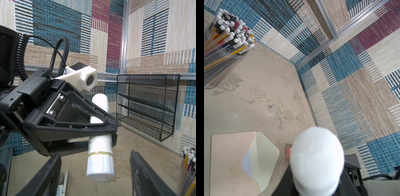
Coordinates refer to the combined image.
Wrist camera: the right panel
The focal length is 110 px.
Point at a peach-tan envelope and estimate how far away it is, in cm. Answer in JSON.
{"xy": [230, 152], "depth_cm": 28.4}
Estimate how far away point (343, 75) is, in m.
0.763
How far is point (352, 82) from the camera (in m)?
0.727
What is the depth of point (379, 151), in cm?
60.7
